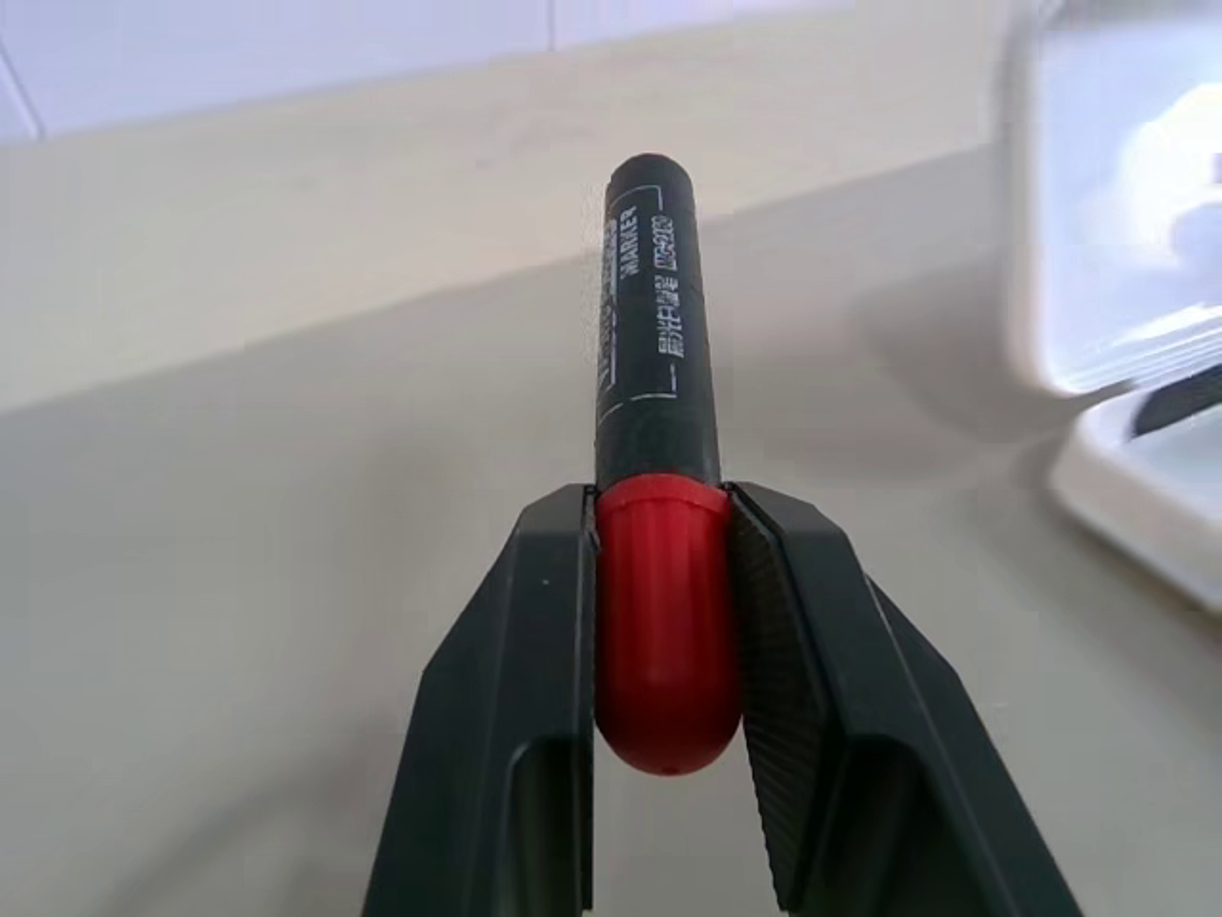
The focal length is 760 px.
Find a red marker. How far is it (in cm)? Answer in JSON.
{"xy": [669, 663], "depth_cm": 7.6}
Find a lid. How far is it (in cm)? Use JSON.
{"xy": [1117, 100], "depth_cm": 18.0}
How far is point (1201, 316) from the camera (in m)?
0.204
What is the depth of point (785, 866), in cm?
6.9
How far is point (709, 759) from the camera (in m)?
0.078
